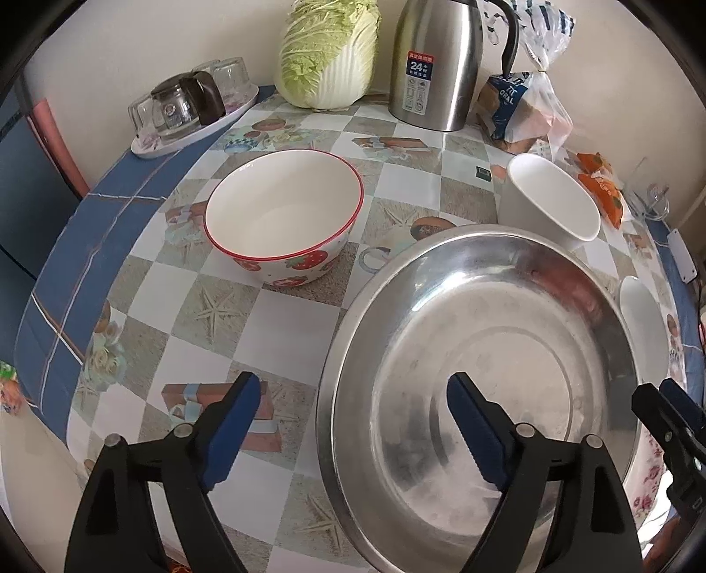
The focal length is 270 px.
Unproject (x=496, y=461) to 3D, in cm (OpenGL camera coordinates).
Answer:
(4.4, -4.8, -6.3)

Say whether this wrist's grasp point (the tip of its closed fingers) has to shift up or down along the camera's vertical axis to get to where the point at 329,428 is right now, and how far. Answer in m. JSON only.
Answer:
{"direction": "down", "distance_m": 0.020}

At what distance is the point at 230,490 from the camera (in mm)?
140

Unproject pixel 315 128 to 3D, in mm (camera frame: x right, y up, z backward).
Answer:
(-50, 239, -314)

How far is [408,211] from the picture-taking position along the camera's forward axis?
0.803 feet

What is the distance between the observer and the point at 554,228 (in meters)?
0.171

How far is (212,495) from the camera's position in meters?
0.137

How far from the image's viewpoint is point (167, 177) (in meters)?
0.281

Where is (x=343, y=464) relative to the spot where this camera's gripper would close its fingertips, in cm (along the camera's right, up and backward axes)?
(-0.3, -3.7, 2.5)

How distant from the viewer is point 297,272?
0.169 metres

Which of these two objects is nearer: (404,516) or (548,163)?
(404,516)

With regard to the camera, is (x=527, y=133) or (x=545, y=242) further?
(x=527, y=133)

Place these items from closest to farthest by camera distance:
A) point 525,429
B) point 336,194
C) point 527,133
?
point 525,429
point 336,194
point 527,133

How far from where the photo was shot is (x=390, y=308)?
0.147m

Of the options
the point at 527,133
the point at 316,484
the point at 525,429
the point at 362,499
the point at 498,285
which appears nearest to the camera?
the point at 525,429

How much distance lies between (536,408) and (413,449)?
90 millimetres

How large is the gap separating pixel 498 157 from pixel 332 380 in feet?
1.210

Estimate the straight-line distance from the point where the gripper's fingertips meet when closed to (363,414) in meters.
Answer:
0.025

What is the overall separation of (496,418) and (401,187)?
0.794 feet

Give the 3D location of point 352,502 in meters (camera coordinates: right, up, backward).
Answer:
(0.000, -0.088, -0.096)

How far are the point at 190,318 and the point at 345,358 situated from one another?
0.150 meters

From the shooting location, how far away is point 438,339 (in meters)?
0.159

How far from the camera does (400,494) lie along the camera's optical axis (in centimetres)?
12.2

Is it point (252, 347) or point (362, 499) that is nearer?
point (362, 499)

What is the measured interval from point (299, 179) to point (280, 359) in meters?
0.148

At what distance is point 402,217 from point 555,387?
0.195m

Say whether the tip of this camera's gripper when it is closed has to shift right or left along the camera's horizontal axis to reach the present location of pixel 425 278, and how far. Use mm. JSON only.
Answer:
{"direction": "right", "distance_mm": 44}
